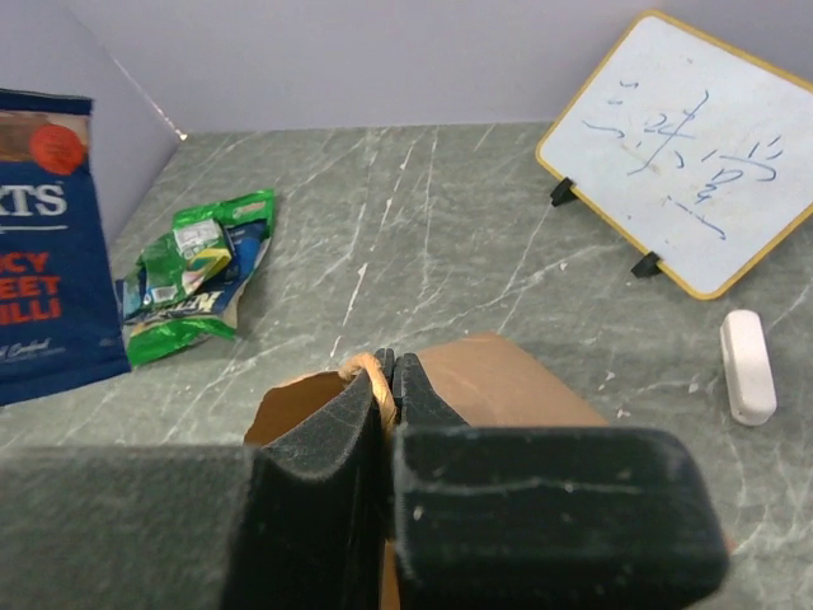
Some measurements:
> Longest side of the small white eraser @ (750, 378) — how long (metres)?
About 0.108 metres.
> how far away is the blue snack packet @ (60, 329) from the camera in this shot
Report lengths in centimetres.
About 32.6 centimetres.
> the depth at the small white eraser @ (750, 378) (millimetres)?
About 444 millimetres.
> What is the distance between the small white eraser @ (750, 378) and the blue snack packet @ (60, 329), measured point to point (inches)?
About 21.7 inches.
